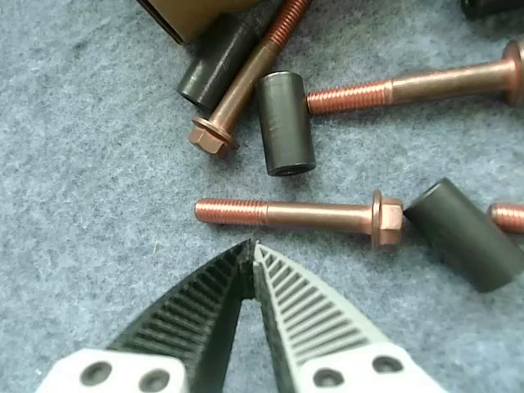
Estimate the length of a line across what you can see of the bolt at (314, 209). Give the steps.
Actual size ≈ 6.2 cm
Endpoints: (232, 199), (402, 221)
Size in the image = √((402 - 232)² + (221 - 199)²) = 171 px
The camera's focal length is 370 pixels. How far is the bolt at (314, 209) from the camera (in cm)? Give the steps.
Distance = focal length · actual size / size in the image = 370 · 6.2 / 171 = 13.4 cm
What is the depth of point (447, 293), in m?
0.127
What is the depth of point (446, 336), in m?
0.126
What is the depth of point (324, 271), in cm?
13.7
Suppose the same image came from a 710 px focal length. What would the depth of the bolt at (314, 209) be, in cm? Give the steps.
Distance = focal length · actual size / size in the image = 710 · 6.2 / 171 = 25.7 cm
